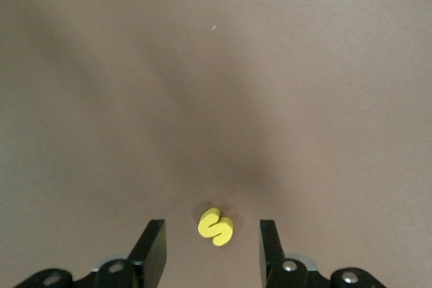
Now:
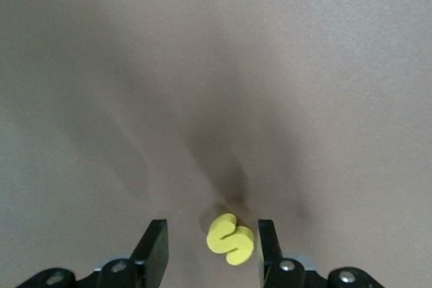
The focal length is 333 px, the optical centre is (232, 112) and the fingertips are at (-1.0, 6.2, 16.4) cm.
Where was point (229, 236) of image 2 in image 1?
[215, 224]
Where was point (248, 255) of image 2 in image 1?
[228, 237]
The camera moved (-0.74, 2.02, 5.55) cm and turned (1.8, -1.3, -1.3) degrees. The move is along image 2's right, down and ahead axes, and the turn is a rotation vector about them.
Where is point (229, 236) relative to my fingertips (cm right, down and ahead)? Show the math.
Same point in image 1: (215, 224)
Lens distortion: small
Without the rotation = (215, 224) rotated by (-1.8, 1.3, 1.3) degrees = (220, 235)
Shift in x = 220 - 229 = -9 px, too small to triangulate
Depth by eye ≈ 17.0 cm
Right of the camera = (x - centre x) * depth / focal length = (229 - 232) * 17.0 / 333 = -0.2 cm
Down from the camera = (y - centre y) * depth / focal length = (236 - 112) * 17.0 / 333 = 6.3 cm
From the fingertips = (right, down, depth) - fingertips = (-0.2, 6.3, 17.0) - (-1.0, 6.2, 16.4) = (0.8, 0.1, 0.6) cm
Between the fingers? maybe
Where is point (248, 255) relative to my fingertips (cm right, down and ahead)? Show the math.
Same point in image 1: (228, 237)
Lens distortion: small
Without the rotation = (228, 237) rotated by (-1.8, 1.3, 1.3) degrees = (233, 249)
Shift in x = 233 - 248 = -15 px
Pixels from centre = 233 - 232 = 1 px
Depth = (focal length * move right - pixels from centre * move ahead) / shift = (333 * (-0.74) - 1 * 5.55) / (-15) = (-246.42 - 5.55) / (-15) = -251.97 / (-15) = 16.8 cm
Right of the camera = (x - centre x) * depth / focal length = (248 - 232) * 16.8 / 333 = 0.8 cm
Down from the camera = (y - centre y) * depth / focal length = (255 - 112) * 16.8 / 333 = 7.2 cm
From the fingertips = (right, down, depth) - fingertips = (0.8, 7.2, 16.8) - (-1.0, 6.2, 16.4) = (1.8, 1.0, 0.4) cm
Between the fingers? maybe
